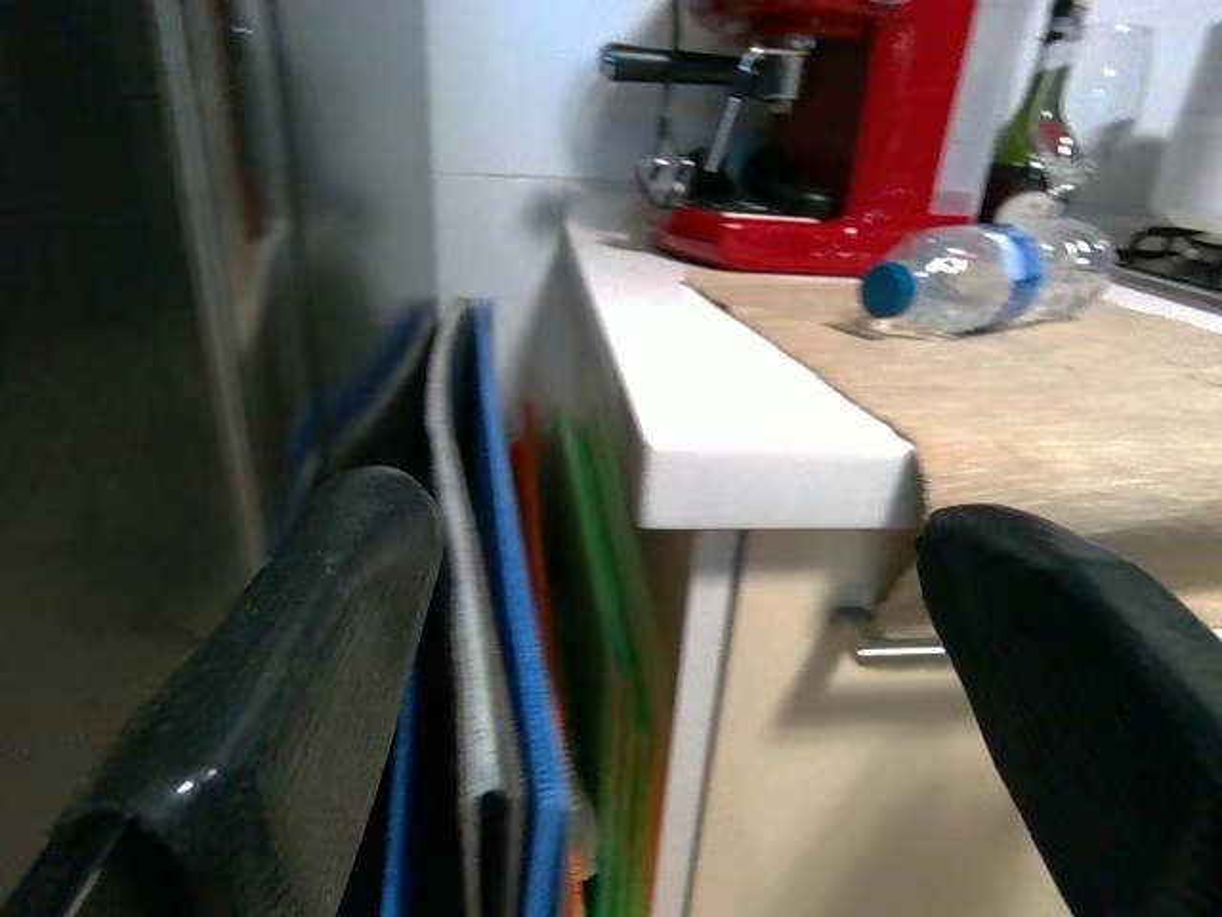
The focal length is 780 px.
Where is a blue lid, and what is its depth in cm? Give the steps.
Position in the image: (888, 287)
Edge pixels: (887, 262), (887, 316)
Apparent span = 316 - 262 = 54 px
True span ≈ 2.8 cm
Distance = focal length × true span / apparent span = 780 × 2.8 / 54 = 40.4 cm
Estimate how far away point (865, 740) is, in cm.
36.3
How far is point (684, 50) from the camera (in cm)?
68.3
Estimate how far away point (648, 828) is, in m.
0.397
